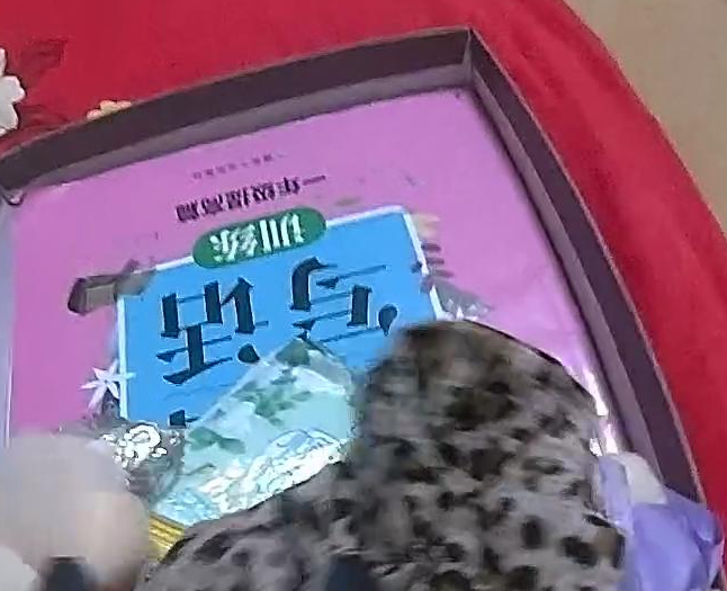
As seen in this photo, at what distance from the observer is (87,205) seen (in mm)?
280

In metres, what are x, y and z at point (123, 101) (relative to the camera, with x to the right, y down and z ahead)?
(-0.119, -0.103, 0.332)

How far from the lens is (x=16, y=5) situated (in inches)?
15.84

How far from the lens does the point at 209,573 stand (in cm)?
13.1

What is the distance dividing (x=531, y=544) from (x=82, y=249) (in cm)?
22.0

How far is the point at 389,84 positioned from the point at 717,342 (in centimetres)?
16.8

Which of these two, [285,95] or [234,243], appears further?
[285,95]

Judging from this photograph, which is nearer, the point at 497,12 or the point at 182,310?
the point at 182,310

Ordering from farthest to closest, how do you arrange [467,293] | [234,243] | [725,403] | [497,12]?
[497,12] > [234,243] > [467,293] > [725,403]

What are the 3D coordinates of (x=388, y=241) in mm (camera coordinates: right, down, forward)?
(10, -20, 254)

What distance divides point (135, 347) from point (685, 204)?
0.715 feet

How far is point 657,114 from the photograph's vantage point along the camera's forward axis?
29.8 centimetres

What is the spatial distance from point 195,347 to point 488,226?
116 mm

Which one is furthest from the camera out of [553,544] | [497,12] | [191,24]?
[191,24]

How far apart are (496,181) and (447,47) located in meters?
0.065

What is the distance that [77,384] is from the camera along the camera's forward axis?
236 millimetres

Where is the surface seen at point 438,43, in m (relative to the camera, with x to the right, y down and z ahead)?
(0.035, -0.107, 0.281)

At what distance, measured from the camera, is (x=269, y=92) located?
0.285 metres

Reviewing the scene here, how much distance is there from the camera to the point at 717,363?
208 millimetres

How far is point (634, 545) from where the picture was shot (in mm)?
141

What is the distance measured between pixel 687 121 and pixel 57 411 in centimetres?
30.0

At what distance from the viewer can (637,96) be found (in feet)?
0.933
